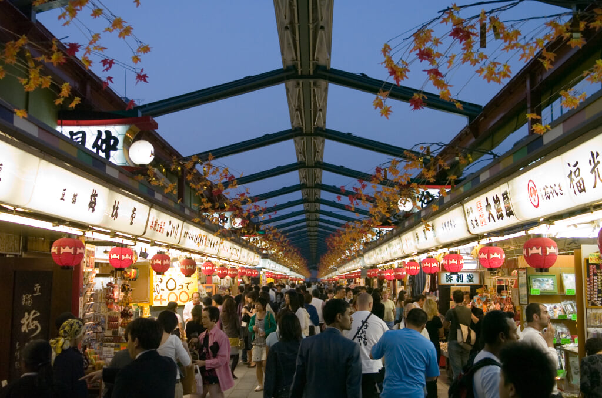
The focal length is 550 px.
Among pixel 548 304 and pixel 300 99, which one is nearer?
pixel 548 304

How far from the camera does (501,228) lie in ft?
28.6

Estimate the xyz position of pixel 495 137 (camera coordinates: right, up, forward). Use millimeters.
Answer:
(4660, 1474, 13102)

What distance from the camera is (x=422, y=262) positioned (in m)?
16.2

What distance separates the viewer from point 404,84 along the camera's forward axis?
12.3 meters

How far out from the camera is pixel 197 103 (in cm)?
1249

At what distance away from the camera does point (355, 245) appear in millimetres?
29094

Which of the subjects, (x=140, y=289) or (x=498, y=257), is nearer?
(x=498, y=257)

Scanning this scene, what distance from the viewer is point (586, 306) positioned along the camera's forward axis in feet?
27.6

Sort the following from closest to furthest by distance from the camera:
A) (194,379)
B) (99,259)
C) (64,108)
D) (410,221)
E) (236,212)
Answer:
(194,379) < (64,108) < (99,259) < (410,221) < (236,212)

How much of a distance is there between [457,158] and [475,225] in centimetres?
224

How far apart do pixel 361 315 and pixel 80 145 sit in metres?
4.10

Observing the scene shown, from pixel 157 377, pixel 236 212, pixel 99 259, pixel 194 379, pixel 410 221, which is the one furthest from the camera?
pixel 236 212

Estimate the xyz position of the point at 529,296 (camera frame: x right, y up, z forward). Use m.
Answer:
(4.51, -1.93, 10.78)

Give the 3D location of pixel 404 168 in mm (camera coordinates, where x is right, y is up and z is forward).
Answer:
(2428, 722, 12781)

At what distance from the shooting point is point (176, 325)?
21.3ft

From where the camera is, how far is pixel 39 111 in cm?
916

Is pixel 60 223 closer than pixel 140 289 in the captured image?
Yes

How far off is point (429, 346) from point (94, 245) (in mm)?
9521

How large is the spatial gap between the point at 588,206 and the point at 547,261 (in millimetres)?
1274

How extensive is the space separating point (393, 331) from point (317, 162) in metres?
15.1

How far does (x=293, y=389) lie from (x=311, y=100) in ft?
32.2

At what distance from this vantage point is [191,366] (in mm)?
6766
